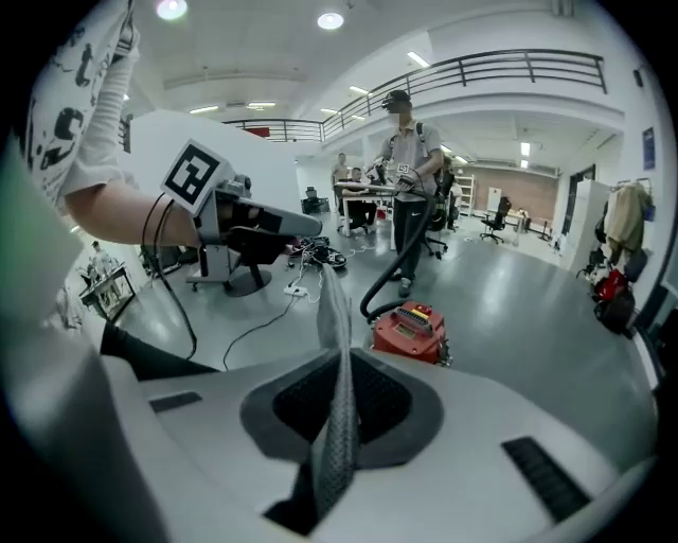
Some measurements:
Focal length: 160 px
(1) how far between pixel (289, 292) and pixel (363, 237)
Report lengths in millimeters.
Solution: Approximately 2019 mm.
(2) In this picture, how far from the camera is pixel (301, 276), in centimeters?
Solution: Approximately 180.2 cm.
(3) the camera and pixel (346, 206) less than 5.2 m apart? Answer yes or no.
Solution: Yes.
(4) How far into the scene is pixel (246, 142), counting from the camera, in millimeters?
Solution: Approximately 2860 mm.
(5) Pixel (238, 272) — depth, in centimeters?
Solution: Approximately 202.0 cm.
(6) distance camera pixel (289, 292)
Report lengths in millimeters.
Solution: Approximately 1498 mm.
